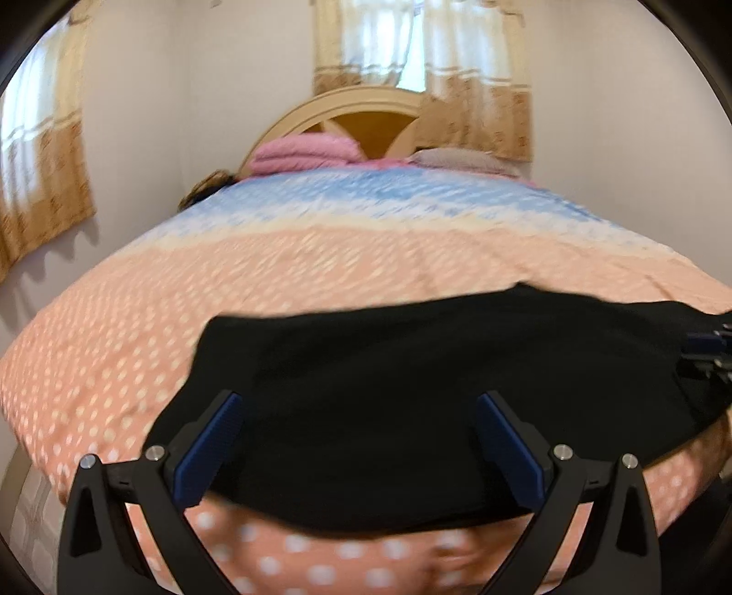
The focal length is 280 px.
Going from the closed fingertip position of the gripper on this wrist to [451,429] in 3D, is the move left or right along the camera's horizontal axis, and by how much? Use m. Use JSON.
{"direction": "right", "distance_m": 0.043}

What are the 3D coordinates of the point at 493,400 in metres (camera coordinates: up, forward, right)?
(-0.033, 0.097, 0.053)

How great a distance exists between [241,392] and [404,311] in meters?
0.115

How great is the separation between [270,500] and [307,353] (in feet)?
0.285

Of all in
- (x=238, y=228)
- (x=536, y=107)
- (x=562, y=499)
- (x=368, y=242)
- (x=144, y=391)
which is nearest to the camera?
(x=562, y=499)

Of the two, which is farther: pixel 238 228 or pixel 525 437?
pixel 238 228

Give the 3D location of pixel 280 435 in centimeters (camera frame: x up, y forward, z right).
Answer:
(-5.6, 11.8, -3.6)

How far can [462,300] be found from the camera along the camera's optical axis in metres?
0.194

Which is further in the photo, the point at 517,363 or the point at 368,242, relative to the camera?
the point at 368,242

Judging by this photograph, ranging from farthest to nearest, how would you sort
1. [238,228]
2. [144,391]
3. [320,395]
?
[238,228] > [144,391] > [320,395]

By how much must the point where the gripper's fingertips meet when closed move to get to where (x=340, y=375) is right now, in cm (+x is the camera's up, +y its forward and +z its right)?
(0.2, 1.6, -0.9)

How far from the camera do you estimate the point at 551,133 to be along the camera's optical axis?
1.358 m

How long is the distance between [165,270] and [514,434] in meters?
0.444

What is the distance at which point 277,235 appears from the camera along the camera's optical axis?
0.414 meters

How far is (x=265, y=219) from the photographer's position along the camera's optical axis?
501 millimetres

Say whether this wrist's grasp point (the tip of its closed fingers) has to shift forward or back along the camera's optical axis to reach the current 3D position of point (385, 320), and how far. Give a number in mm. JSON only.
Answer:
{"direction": "forward", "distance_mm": 51}

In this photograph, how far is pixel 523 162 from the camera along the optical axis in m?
1.546

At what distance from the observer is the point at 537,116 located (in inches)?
52.02

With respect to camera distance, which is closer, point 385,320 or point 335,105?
point 385,320

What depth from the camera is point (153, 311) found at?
0.820 ft

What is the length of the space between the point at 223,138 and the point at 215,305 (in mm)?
1945

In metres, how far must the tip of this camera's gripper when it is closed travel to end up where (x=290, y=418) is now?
0.036

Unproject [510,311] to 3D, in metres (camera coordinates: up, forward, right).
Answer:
(0.002, 0.178, 0.107)

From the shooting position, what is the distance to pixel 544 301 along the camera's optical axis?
0.596 ft

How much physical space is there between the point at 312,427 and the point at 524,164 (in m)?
2.196

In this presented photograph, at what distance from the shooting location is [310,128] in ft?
4.916
